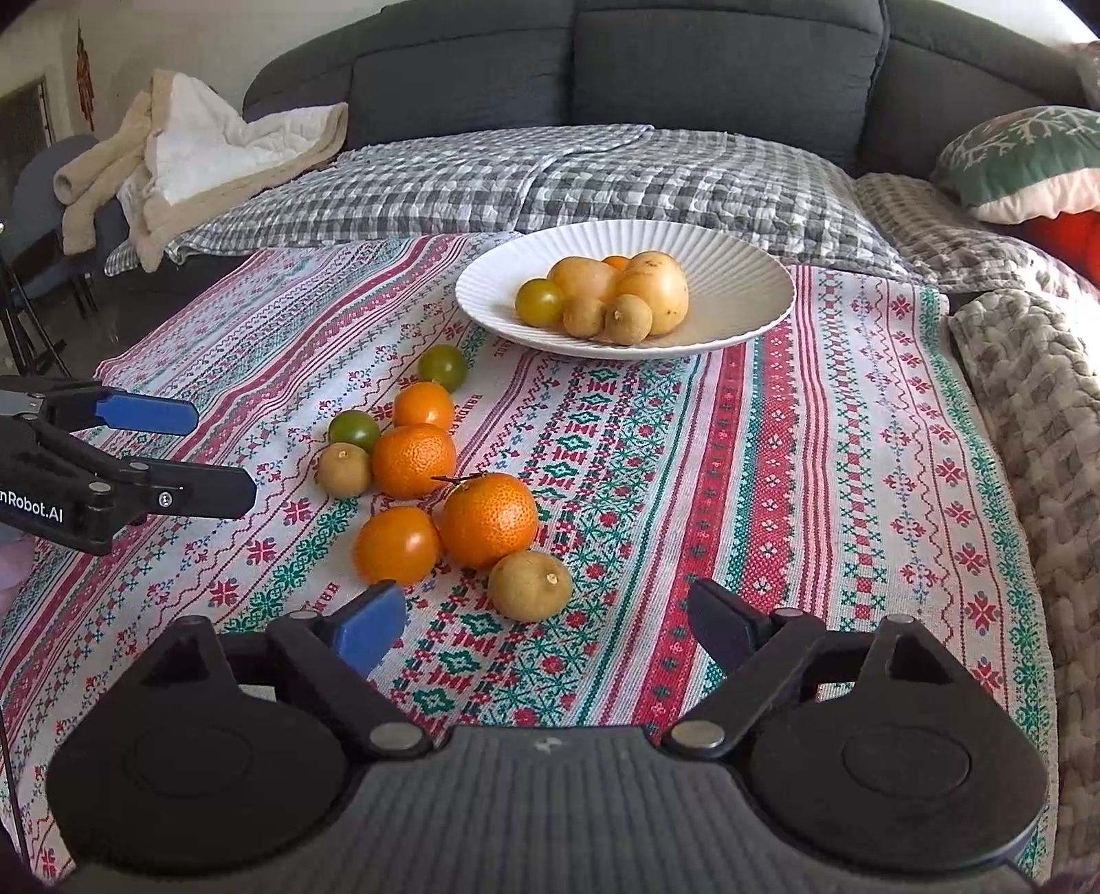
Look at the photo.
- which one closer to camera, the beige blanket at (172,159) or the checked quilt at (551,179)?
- The checked quilt is in front.
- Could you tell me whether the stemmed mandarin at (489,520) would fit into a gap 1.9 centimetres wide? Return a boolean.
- False
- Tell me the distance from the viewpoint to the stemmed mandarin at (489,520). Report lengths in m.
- I'd estimate 0.179 metres.
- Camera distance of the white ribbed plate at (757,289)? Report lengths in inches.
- It's roughly 11.5 inches from the lens.
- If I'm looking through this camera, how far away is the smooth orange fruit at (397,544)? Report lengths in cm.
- That's 18.0 centimetres.
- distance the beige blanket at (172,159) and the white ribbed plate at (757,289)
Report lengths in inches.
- 53.5 inches or so.
